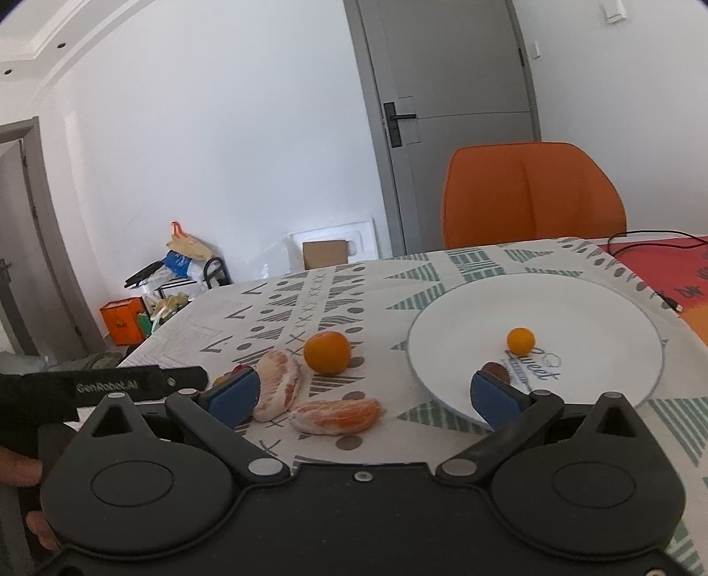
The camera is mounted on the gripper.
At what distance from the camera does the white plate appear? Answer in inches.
approximately 8.9 inches
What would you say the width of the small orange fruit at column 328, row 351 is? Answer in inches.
approximately 1.7 inches
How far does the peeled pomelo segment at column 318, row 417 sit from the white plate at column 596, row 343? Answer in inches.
approximately 9.2 inches
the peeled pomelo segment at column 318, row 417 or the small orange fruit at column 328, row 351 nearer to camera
the peeled pomelo segment
